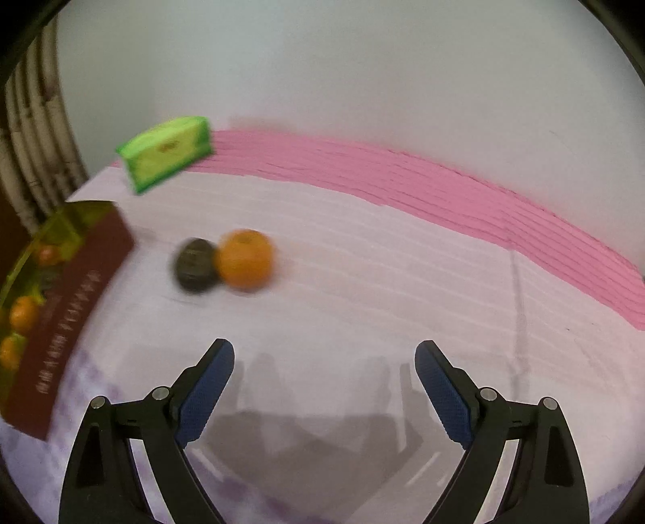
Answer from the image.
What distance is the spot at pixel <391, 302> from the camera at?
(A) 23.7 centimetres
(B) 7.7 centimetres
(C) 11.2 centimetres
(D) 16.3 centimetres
D
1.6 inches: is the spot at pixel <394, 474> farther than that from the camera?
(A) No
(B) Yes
B
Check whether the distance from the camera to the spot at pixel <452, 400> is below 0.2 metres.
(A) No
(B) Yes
B
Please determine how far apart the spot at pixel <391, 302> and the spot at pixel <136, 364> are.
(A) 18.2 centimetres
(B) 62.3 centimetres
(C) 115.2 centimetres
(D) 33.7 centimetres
A
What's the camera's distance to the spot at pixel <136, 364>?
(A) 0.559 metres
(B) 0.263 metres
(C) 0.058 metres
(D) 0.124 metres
D
